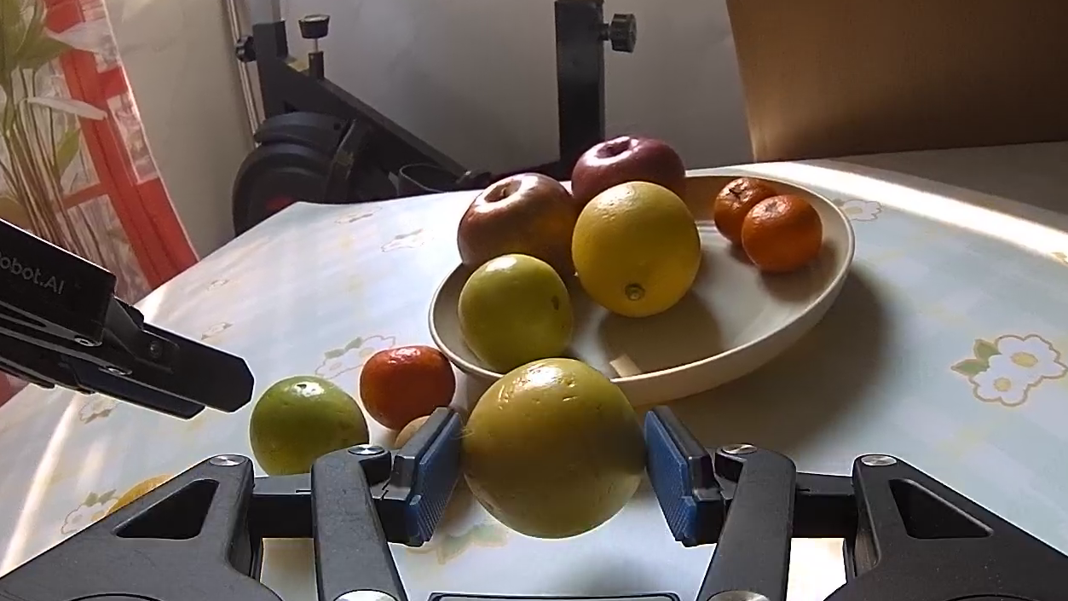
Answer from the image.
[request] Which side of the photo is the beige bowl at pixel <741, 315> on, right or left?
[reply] Right
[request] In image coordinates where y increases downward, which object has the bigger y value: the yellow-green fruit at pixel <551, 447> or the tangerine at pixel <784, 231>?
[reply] The yellow-green fruit
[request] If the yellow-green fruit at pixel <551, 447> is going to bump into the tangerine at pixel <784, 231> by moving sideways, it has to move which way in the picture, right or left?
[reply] Right
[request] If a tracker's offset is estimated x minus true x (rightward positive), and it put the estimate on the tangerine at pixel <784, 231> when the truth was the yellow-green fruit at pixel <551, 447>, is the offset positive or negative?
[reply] Positive
